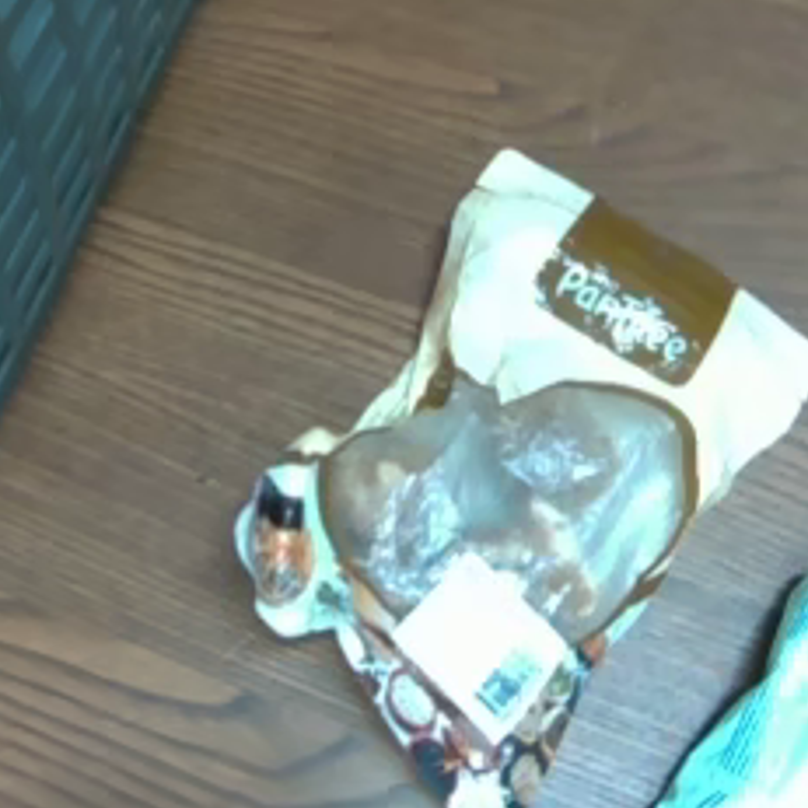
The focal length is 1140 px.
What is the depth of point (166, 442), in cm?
44.3
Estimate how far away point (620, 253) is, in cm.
45.2
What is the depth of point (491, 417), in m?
0.410
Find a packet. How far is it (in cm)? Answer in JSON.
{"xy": [452, 533], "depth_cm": 38.6}
